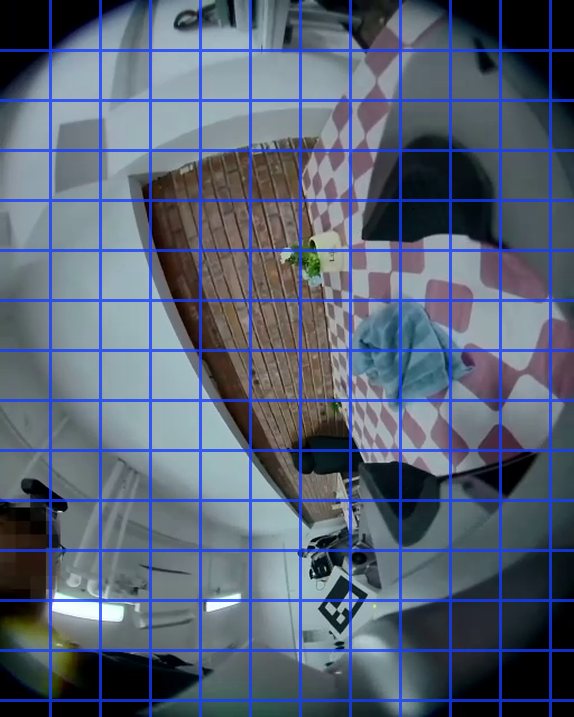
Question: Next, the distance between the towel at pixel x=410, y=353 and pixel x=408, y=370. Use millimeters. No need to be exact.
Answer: 34 millimetres

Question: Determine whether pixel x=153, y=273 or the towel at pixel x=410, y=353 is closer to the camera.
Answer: the towel at pixel x=410, y=353

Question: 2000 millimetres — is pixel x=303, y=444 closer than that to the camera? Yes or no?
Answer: yes

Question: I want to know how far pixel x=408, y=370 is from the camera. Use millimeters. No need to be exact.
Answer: 268 millimetres

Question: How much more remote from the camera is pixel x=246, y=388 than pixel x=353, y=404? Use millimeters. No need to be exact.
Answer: 273 millimetres

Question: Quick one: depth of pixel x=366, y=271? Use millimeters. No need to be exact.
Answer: 362 millimetres

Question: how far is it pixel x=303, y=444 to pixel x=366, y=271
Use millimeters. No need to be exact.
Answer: 1314 millimetres

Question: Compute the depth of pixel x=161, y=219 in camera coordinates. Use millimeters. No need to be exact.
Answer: 530 millimetres

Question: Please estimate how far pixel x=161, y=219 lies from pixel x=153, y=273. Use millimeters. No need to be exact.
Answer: 283 millimetres

